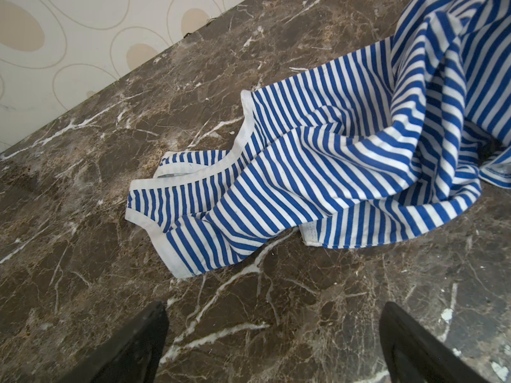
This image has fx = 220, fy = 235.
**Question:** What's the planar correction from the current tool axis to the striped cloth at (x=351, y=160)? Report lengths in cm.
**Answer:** Right 5.8 centimetres and up 3.5 centimetres.

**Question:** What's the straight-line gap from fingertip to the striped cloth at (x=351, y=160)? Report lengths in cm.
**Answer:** About 11.3 centimetres.

